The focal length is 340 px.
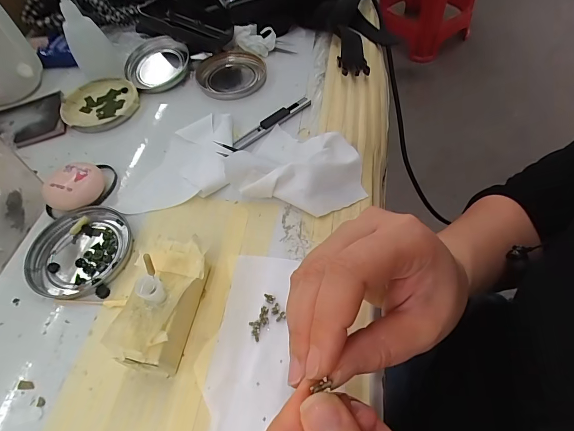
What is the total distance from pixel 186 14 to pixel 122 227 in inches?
11.32

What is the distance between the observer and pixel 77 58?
0.385m

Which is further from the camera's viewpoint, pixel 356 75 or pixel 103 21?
pixel 103 21

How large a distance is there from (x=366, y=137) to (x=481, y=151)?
4.647 ft

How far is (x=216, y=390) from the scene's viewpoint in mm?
212

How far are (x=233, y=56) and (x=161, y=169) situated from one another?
0.578 ft

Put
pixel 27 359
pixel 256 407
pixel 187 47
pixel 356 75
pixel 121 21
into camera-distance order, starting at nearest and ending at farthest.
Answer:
pixel 256 407, pixel 27 359, pixel 356 75, pixel 187 47, pixel 121 21

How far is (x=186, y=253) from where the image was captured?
23.0 centimetres

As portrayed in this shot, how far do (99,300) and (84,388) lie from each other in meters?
0.058

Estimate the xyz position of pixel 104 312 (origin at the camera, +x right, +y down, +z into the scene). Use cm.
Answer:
(-13.2, 7.0, 24.5)

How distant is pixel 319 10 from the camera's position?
0.411 metres

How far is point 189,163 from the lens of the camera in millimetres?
320

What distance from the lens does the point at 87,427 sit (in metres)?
0.207

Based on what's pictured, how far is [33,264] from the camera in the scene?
0.267 metres

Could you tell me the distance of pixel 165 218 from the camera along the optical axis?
0.287 m

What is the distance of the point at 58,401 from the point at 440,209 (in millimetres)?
1312

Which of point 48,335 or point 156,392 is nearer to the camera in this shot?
point 156,392

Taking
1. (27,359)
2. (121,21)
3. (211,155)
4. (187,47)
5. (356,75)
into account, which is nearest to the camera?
(27,359)

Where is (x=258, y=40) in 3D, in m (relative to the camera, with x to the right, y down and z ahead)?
(-0.034, -0.209, 0.404)

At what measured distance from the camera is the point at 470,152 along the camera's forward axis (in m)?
1.483

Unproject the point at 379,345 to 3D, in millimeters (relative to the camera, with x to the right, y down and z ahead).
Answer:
(40, 56, 145)

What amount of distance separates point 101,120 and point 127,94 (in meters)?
0.047

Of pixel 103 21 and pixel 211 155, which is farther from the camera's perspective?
pixel 103 21
